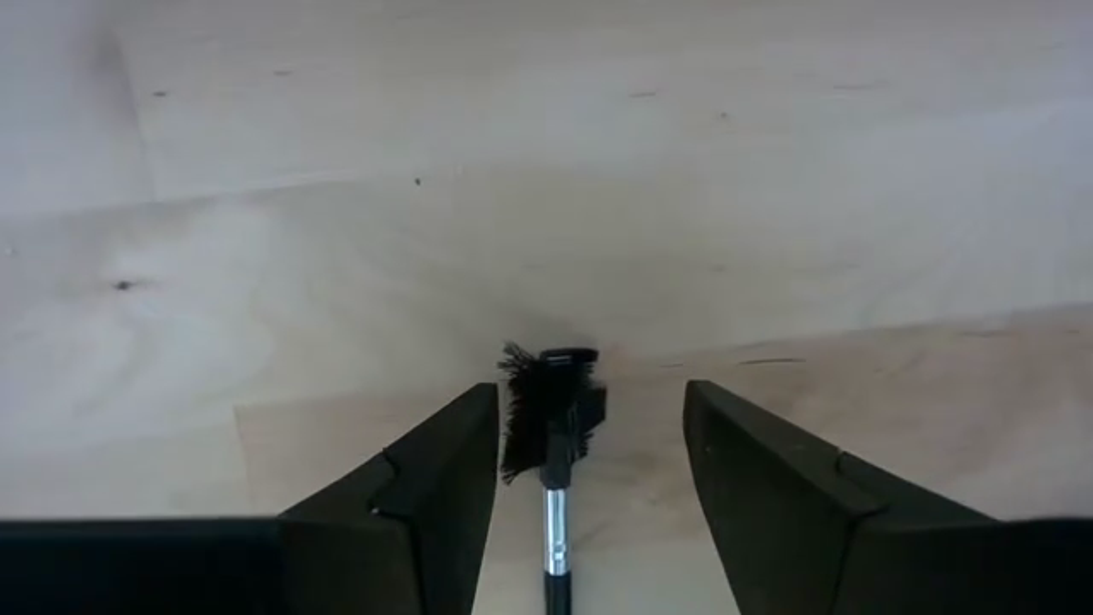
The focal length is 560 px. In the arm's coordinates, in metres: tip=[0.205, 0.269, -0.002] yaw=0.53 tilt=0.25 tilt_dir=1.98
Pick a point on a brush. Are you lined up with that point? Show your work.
Brush: at (550, 448)
Where the gripper would land: (596, 399)
Gap right in the image ≈ -0.009 m
Gap up in the image ≈ -0.010 m
Image right, in the arm's axes = (cos(yaw), sin(yaw)) = (cos(0.53), sin(0.53)) = (0.863, 0.506)
Image up, in the arm's axes = (-sin(yaw), cos(yaw)) = (-0.506, 0.863)
Move = gap right × image right + gap up × image up = -0.009 × (0.863, 0.506) + (-0.010) × (-0.506, 0.863) = (-0.003, -0.013) m
Goal = tip + move = (0.205, 0.269) + (-0.003, -0.013) = (0.202, 0.256) m
Distance to move = √((-0.003)² + (-0.013)²) = 0.013 m
Lined up (within 0.02 m)? 0.013 < 0.02, so yes
